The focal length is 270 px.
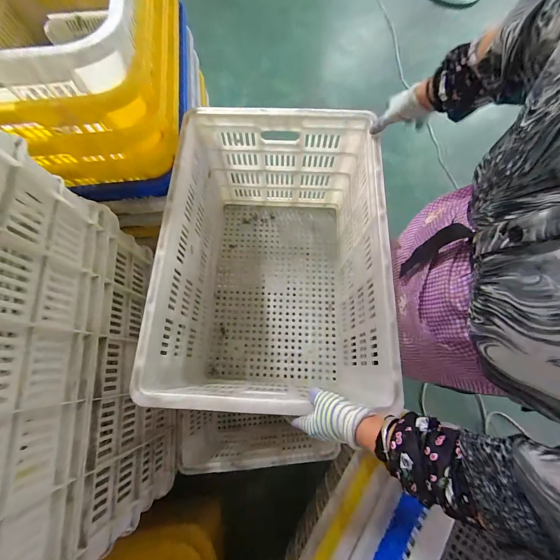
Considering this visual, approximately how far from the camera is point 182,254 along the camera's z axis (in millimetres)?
650

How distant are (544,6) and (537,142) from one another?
204 millimetres

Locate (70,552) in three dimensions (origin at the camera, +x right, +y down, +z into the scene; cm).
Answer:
(-32.5, 42.0, 42.5)

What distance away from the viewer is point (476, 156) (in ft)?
5.127

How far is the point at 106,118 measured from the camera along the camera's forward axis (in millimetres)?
539

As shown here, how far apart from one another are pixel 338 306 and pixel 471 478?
2.096 feet

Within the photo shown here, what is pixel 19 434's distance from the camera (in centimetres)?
38.3

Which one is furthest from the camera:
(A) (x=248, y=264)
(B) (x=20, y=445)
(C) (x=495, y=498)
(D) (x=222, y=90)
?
(D) (x=222, y=90)

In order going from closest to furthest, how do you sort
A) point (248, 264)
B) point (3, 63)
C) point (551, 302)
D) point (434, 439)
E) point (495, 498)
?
point (551, 302) < point (495, 498) < point (434, 439) < point (3, 63) < point (248, 264)

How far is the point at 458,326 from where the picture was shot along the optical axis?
403 mm

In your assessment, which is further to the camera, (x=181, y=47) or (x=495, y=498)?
(x=181, y=47)

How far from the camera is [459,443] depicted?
1.078ft

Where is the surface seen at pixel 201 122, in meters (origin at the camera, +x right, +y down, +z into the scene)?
(-0.203, -0.410, 0.692)

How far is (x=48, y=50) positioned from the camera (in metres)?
0.420

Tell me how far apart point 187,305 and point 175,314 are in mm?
75

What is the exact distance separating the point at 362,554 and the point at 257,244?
863 millimetres

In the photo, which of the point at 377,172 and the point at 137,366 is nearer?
the point at 137,366

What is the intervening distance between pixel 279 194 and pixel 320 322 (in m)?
0.498

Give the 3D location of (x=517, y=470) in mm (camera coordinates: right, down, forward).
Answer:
(228, 182, 272)

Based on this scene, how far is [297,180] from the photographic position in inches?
36.09

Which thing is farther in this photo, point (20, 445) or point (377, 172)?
point (377, 172)

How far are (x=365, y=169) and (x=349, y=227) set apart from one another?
0.185 meters

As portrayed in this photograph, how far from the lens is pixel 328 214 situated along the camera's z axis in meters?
1.047
